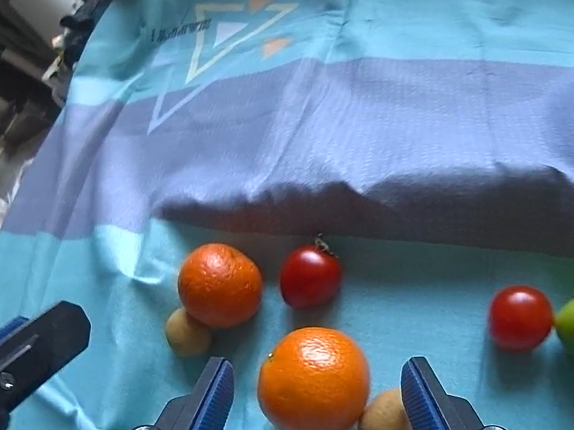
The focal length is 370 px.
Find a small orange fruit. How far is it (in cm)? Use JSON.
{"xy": [221, 284], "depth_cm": 16.2}
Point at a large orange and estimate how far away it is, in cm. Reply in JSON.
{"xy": [313, 381], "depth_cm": 12.3}
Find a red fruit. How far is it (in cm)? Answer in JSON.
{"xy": [519, 316], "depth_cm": 12.6}
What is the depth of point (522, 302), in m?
0.13
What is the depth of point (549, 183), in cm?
12.8
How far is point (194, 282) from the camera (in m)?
0.16
